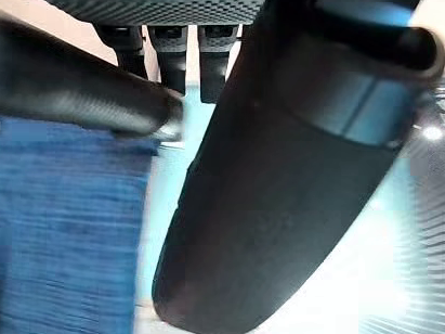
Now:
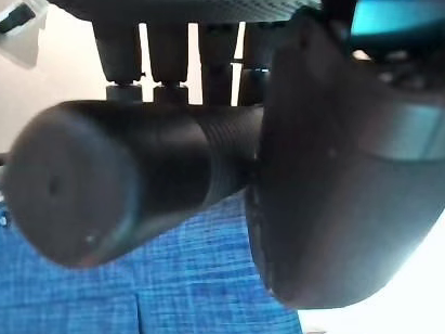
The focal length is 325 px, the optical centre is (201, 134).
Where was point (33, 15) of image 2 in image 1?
out of view
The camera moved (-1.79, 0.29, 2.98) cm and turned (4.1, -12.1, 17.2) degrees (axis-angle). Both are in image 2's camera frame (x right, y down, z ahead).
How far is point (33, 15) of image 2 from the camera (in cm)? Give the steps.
Same point in image 1: out of view, so can't triangulate
Estimated depth: about 83.7 cm
